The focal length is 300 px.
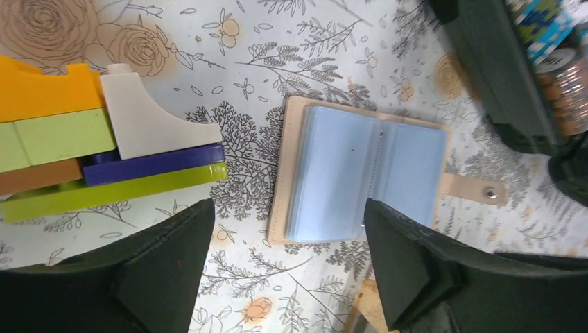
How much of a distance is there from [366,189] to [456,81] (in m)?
0.13

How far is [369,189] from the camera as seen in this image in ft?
0.75

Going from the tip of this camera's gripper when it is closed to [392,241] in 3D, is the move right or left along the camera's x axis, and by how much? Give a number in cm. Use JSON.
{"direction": "right", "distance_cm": 3.8}

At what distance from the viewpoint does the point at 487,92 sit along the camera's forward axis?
25.3 centimetres

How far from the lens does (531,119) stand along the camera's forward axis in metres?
0.24

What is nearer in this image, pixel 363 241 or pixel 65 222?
pixel 65 222

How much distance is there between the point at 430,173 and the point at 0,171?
26.9cm

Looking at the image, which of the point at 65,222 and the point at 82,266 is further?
the point at 65,222

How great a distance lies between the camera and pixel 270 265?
0.22 m

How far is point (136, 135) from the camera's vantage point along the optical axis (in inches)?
5.46

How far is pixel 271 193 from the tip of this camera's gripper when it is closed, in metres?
0.06

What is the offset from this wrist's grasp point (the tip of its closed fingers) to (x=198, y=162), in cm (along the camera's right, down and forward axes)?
(-4.7, -2.2, 0.4)

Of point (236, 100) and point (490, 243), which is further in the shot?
point (490, 243)

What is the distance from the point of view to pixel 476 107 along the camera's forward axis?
27.8 centimetres

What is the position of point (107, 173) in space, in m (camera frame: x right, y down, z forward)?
(-0.087, 0.002, 0.137)

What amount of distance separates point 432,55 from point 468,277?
0.751 feet

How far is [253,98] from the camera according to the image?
190mm

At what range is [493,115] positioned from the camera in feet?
0.88

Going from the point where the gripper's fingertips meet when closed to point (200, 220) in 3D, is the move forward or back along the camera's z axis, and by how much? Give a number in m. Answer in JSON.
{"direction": "back", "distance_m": 0.024}

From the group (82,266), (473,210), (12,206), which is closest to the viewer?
(82,266)

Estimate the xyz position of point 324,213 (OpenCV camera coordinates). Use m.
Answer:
(0.021, 0.031, 0.214)

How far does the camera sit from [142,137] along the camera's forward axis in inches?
5.50

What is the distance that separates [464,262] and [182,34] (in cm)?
17.3

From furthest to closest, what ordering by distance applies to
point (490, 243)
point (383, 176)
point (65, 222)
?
point (490, 243)
point (383, 176)
point (65, 222)

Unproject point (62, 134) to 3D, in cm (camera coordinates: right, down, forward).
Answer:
(-10.0, -1.5, 12.7)

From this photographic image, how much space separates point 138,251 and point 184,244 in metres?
0.03

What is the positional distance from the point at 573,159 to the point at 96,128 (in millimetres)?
363
